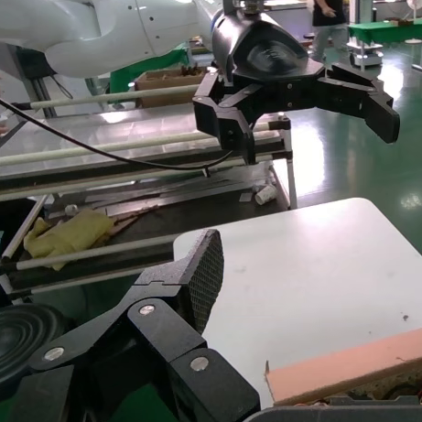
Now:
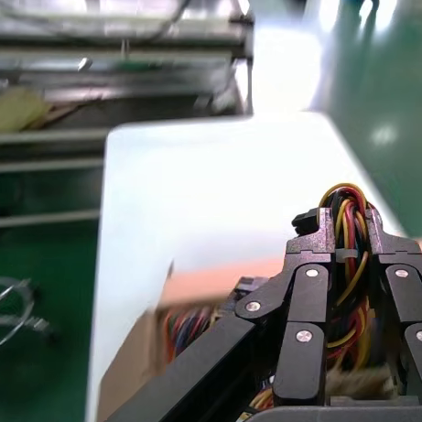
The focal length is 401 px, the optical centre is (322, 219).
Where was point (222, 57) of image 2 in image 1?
[264, 157]
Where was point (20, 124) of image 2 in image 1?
[91, 241]
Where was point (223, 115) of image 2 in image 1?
[271, 209]
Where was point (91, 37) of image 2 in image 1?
[151, 157]
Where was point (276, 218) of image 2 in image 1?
[345, 302]
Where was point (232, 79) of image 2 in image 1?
[271, 172]
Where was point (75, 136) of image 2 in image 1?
[139, 245]
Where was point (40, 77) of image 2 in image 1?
[102, 196]
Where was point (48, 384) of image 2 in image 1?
out of view
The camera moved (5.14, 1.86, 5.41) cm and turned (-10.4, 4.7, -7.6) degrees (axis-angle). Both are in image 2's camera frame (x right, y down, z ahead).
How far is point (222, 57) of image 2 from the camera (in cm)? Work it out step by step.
In image 1: (264, 157)
Lens distortion: small
With the camera's turn undone = (264, 157) rotated by (10.4, -4.7, 7.6) degrees = (241, 68)
Parallax in x = 241 - 222 = 19 px
Pixels from centre = 241 - 322 = -81 px
Depth = (focal length × move right - pixels from centre × move ahead) / parallax = (401 × 5.14 - (-81) × 5.41) / 19 = (2061.14 - (-438.21)) / 19 = 2499.35 / 19 = 131.5 cm
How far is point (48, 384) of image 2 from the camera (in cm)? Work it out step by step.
In image 1: out of view, so can't triangulate
Depth ≈ 122.6 cm
